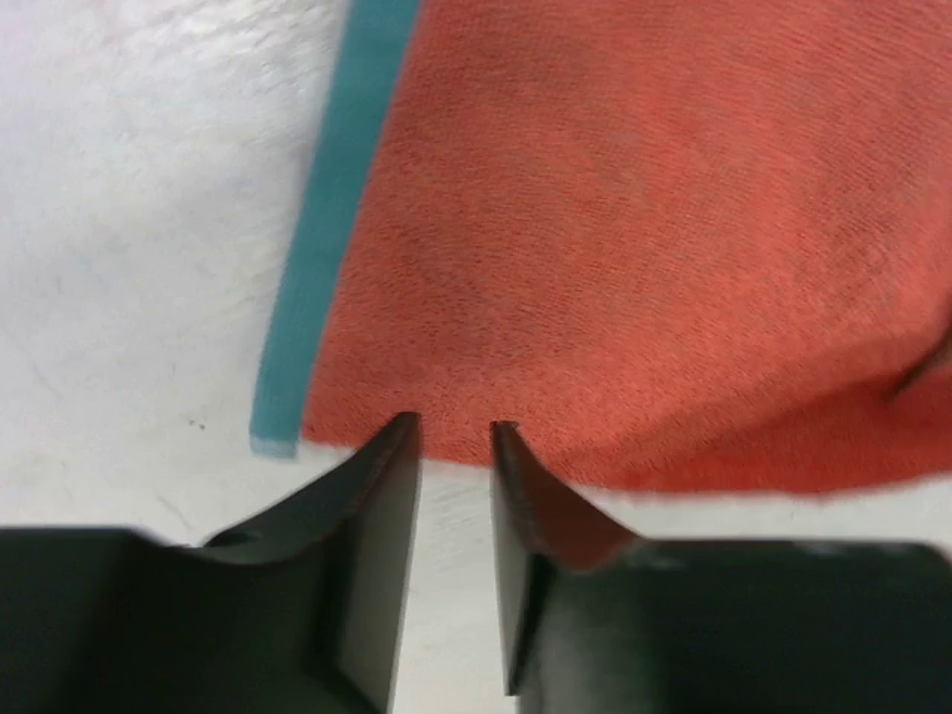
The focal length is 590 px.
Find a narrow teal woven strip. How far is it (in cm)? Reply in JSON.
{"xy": [378, 29], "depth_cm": 12.1}
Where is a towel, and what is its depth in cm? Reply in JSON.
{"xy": [652, 238], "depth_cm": 15.5}
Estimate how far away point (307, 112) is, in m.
0.13
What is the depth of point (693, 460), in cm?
20.3
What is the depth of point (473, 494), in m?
0.20
